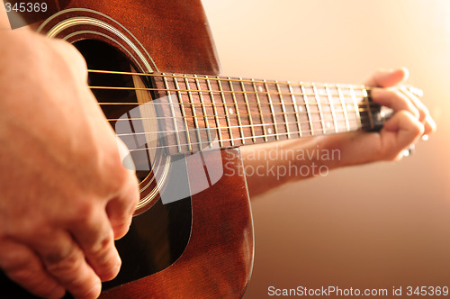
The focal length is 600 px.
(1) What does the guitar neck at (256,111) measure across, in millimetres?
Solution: Roughly 53 millimetres.
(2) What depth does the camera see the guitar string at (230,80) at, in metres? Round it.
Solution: About 0.51 metres.
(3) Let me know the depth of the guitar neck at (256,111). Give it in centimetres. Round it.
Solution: Roughly 53 centimetres from the viewpoint.
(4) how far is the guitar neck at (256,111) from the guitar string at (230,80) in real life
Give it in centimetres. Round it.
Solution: About 4 centimetres, straight-line.
